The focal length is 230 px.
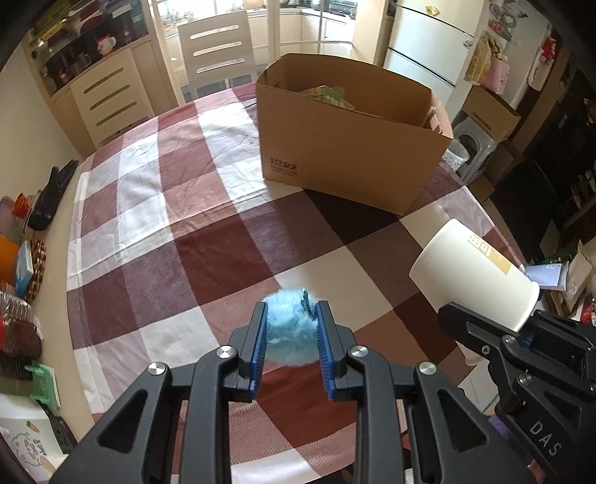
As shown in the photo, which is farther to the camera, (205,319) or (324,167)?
(324,167)

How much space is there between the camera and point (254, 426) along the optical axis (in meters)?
0.209

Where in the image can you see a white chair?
(218, 52)

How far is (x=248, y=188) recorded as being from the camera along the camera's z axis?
0.341 meters

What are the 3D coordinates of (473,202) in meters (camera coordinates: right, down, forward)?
(0.369, -0.096, 0.352)

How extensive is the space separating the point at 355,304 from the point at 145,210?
35.7 centimetres

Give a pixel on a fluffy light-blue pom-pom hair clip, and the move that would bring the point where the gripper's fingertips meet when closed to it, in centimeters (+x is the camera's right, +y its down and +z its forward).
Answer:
(289, 328), offset (-0.1, 0.3, -2.6)

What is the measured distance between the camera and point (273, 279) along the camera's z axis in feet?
0.932

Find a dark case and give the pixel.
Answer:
(52,194)

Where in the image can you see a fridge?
(428,48)

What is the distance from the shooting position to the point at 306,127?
23.6cm

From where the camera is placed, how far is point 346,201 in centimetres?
33.5

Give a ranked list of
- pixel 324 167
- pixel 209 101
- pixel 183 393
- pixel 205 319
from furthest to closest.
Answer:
pixel 209 101 → pixel 324 167 → pixel 205 319 → pixel 183 393

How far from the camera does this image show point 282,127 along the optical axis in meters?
0.246

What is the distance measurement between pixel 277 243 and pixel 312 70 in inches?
11.10

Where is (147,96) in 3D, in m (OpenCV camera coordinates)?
(-0.700, -0.738, 0.757)

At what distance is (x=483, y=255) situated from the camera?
0.097 m

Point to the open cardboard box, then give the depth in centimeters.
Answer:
(346, 149), 24.8 centimeters

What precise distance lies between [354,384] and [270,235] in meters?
0.257

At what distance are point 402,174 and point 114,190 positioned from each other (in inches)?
19.77

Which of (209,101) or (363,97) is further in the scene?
(209,101)

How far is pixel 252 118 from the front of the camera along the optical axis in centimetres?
42.1
